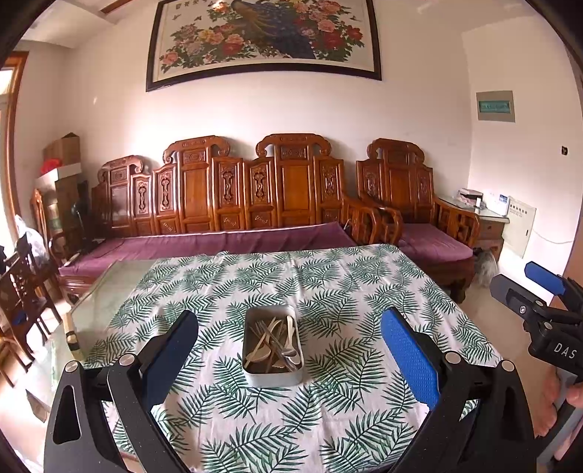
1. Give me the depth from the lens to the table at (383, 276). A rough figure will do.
0.8 m
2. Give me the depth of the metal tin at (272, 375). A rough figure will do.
0.4 m
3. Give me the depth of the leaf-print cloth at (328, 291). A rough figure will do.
0.7 m
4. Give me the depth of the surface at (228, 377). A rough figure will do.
0.4 m
